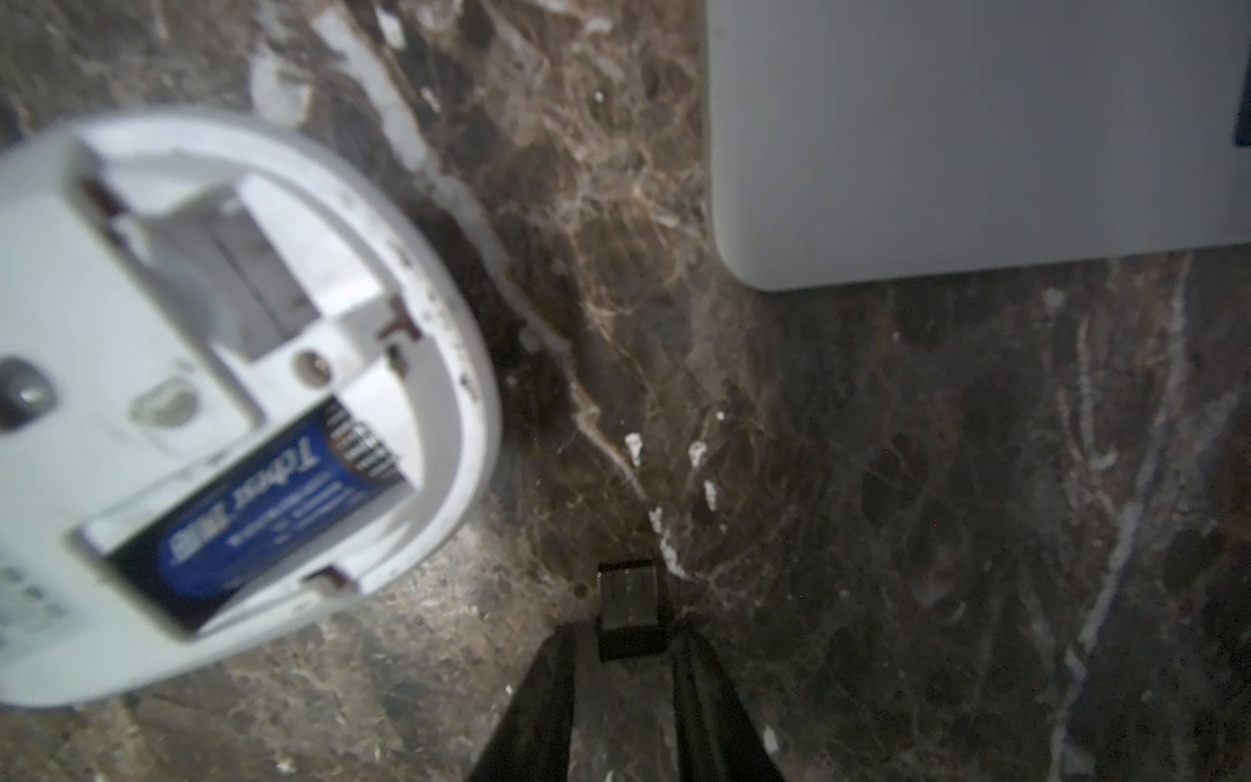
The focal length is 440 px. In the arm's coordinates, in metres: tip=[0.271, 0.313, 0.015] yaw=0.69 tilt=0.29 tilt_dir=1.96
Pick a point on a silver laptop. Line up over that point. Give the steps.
Silver laptop: at (958, 134)
Spot straight below the gripper: (622, 652)
Gap right in the picture ≈ 0.054 m
Gap up in the picture ≈ 0.095 m
Picture right, in the arm's axes = (cos(yaw), sin(yaw)) = (cos(0.69), sin(0.69)) = (0.771, 0.637)
Picture up, in the arm's axes = (-sin(yaw), cos(yaw)) = (-0.637, 0.771)
Move = gap right × picture right + gap up × picture up = 0.054 × (0.771, 0.637) + 0.095 × (-0.637, 0.771) = (-0.019, 0.108) m
New position = tip + move = (0.271, 0.313) + (-0.019, 0.108) = (0.252, 0.421) m
Length of the move = √((-0.019)² + 0.108²) = 0.110 m
Lined up before the move (within 0.02 m)? 0.110 ≥ 0.02, so no
